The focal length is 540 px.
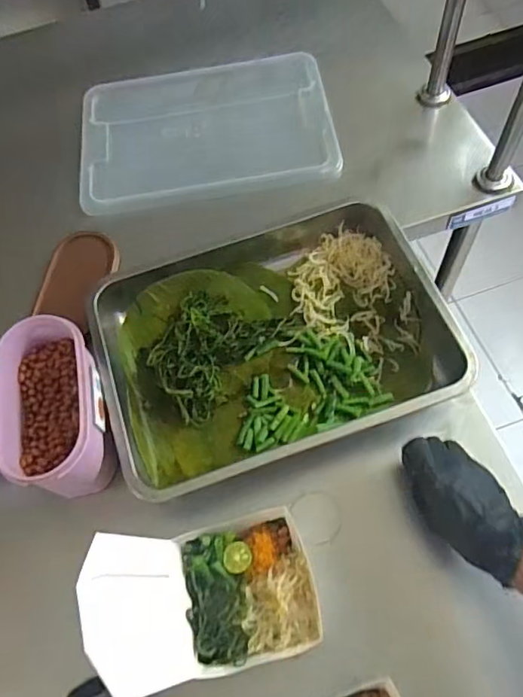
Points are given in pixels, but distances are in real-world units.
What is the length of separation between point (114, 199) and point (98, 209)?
0.090 feet

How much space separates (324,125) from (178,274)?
33.7 cm

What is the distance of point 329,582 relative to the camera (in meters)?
0.57

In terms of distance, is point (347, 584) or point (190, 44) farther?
point (190, 44)

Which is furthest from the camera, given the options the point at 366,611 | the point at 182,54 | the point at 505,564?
the point at 182,54

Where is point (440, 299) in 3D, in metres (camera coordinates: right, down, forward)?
(0.204, -0.055, 0.621)

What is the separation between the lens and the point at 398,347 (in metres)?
0.66

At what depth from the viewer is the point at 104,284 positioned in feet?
2.19

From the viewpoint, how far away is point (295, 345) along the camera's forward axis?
2.190ft

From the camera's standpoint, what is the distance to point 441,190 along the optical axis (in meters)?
0.77

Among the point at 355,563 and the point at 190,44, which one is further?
the point at 190,44

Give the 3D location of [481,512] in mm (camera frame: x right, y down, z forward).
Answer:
(200, 148, 493)

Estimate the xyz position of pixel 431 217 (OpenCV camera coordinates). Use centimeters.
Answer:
(23.5, -18.2, 75.1)

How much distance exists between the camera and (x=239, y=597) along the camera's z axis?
52.5 centimetres

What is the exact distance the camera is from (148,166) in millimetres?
826

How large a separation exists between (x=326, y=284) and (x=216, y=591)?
0.39 m

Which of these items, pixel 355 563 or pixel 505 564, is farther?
pixel 355 563

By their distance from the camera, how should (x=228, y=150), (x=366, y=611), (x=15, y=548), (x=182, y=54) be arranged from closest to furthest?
(x=366, y=611), (x=15, y=548), (x=228, y=150), (x=182, y=54)

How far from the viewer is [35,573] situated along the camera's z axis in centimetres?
63.4

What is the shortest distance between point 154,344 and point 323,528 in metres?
0.30

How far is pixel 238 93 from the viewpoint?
87.7cm

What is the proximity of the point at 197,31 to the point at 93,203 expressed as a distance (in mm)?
450

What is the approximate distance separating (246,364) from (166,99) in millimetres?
497
